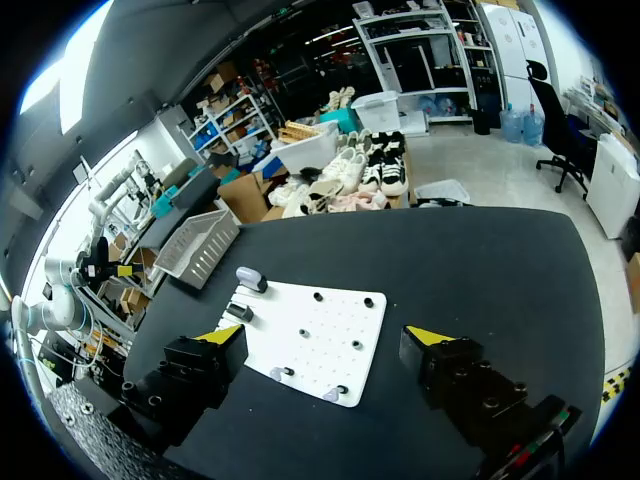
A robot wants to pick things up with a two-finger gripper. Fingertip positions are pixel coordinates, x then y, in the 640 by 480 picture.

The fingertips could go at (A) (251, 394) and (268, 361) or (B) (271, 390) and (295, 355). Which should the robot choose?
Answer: B

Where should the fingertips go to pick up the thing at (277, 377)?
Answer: [[275, 392], [293, 355]]

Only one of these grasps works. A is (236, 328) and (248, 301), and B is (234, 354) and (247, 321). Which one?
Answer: A

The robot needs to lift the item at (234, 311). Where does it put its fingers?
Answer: [[239, 326], [247, 304]]

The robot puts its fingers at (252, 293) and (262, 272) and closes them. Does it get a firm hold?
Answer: Yes

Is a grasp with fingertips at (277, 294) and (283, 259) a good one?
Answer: No

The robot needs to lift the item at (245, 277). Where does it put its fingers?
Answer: [[252, 300], [258, 266]]

